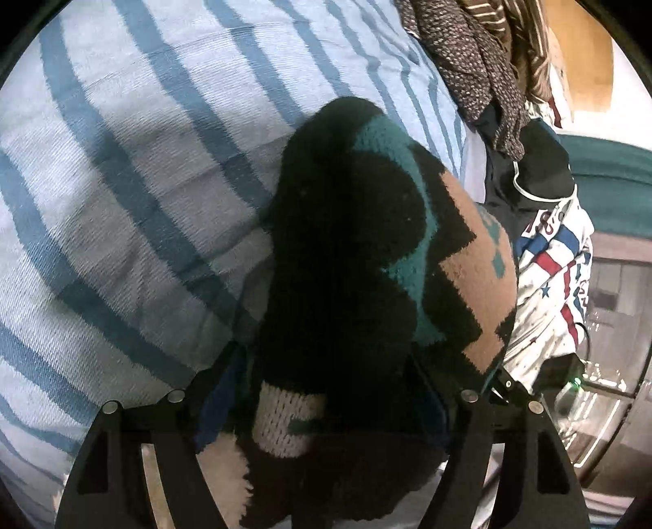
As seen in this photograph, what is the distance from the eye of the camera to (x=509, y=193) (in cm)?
33.3

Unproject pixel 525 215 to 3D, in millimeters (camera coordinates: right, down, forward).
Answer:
(369, -114, 346)

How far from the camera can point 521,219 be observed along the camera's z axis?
0.352 metres

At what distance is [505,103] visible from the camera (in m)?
0.196

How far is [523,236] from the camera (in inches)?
14.88

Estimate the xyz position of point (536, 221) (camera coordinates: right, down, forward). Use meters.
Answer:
(0.408, -0.108, 0.351)

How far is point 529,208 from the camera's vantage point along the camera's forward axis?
327mm

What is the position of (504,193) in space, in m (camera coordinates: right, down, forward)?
(0.309, -0.145, 0.335)

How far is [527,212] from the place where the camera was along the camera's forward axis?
338mm

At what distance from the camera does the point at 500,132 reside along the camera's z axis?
25.0 cm

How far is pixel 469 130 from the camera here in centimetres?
26.0

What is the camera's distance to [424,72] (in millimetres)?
167
